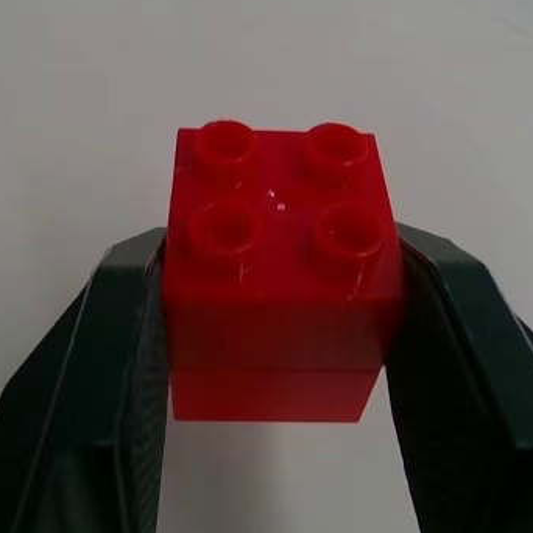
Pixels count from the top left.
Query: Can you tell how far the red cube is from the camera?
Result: 8 centimeters
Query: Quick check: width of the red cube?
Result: 3 centimeters
